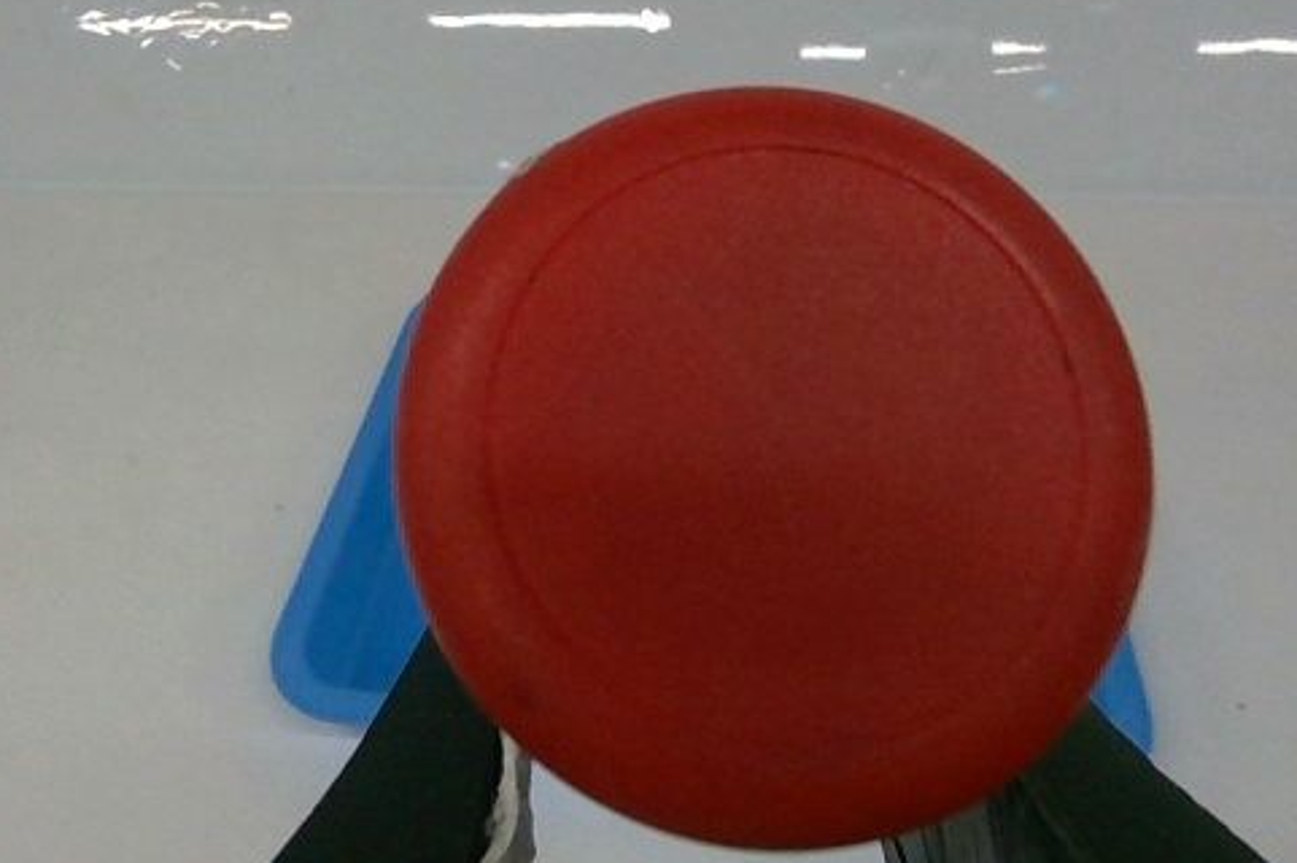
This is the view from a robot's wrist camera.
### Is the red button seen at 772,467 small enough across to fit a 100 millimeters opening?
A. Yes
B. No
A

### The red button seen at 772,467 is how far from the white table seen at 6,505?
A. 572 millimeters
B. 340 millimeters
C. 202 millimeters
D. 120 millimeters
A

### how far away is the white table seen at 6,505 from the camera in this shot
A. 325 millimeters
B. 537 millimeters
B

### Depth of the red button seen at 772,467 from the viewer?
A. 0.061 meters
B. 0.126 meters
A

